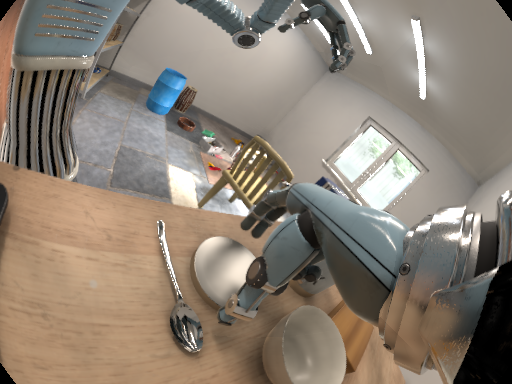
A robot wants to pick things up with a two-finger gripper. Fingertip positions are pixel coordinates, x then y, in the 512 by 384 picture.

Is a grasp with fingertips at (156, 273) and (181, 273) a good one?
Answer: Yes

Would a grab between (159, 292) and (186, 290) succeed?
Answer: Yes

